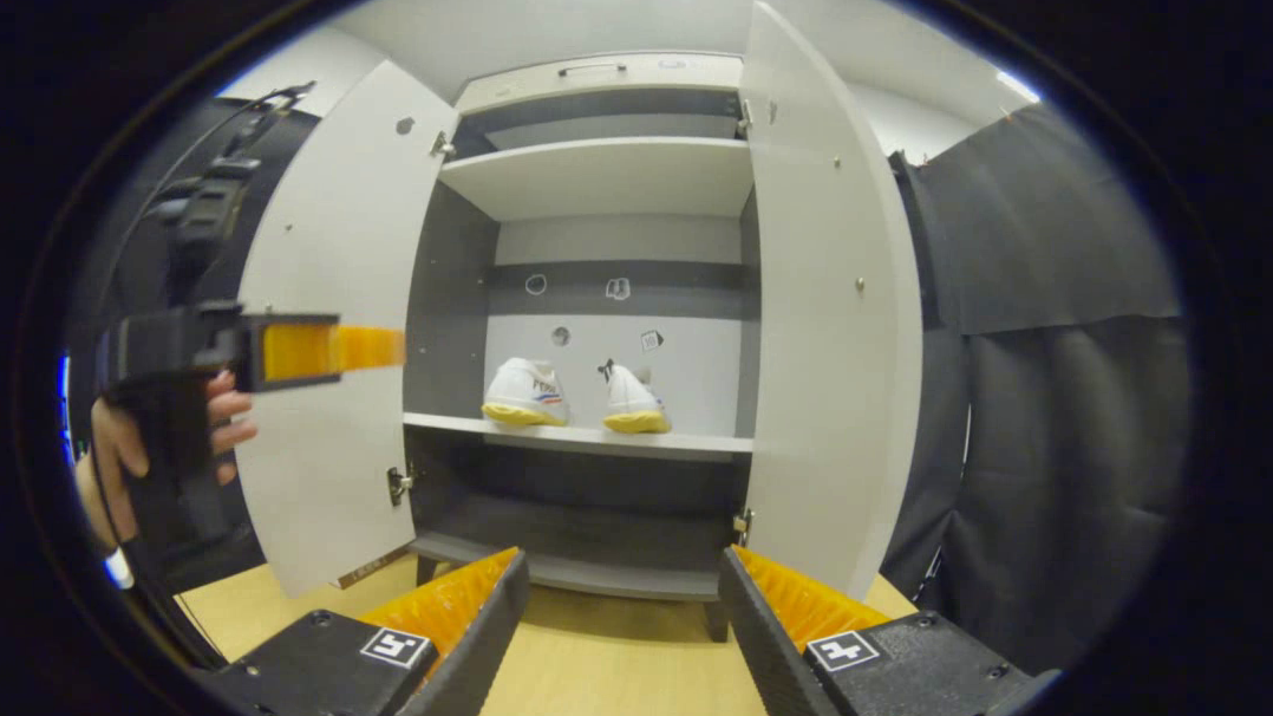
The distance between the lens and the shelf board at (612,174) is 484 millimeters.
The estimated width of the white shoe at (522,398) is 91 millimeters.
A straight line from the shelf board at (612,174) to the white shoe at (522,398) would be 420 millimeters long.
